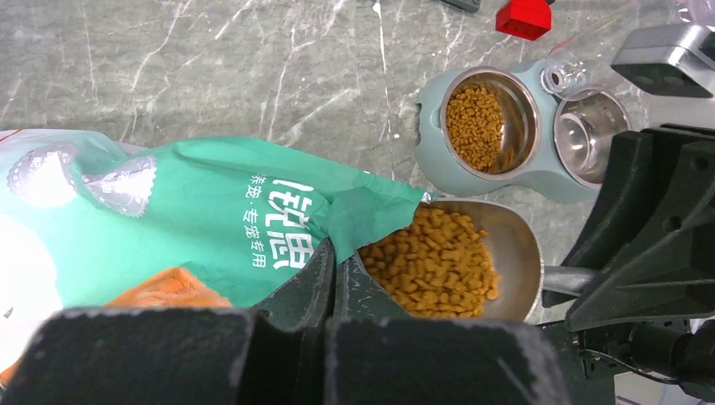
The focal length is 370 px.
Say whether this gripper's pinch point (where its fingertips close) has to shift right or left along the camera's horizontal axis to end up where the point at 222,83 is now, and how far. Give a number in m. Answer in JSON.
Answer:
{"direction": "left", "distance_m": 0.140}

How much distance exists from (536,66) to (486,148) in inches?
4.67

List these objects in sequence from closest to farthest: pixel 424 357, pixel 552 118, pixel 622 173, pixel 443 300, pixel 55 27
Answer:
pixel 424 357, pixel 443 300, pixel 622 173, pixel 55 27, pixel 552 118

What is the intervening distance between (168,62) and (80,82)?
84mm

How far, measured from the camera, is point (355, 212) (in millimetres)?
154

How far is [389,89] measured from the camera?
0.45 meters

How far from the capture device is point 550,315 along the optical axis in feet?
1.60

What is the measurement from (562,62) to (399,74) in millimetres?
193

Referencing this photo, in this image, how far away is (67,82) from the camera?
1.164 feet

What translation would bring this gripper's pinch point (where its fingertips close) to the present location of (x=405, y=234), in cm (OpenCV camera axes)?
(3.4, -0.1, 5.5)

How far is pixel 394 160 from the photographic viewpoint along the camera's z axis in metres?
0.44

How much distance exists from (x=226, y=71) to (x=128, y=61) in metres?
0.10

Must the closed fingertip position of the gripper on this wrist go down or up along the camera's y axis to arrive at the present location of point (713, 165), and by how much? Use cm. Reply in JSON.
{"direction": "up", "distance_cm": 3.7}

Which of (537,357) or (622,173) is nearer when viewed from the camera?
(537,357)

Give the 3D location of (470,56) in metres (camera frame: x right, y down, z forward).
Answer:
(0.151, -0.196, 0.481)

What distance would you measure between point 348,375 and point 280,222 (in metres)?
0.15

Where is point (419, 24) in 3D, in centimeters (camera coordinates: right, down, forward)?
(8.0, -23.1, 46.3)

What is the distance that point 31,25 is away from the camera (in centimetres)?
35.0

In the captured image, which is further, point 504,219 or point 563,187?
point 563,187

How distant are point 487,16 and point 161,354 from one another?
0.57 metres

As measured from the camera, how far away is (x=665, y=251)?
202 mm

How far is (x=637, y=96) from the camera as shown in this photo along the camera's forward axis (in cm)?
55.7

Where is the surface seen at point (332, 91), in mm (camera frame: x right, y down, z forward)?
(-28, -133, 427)

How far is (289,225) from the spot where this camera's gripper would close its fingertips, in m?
0.04

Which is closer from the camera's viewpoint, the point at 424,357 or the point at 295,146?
the point at 424,357

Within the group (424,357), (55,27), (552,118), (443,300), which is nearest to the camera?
(424,357)

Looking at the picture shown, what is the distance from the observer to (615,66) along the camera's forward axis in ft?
0.71
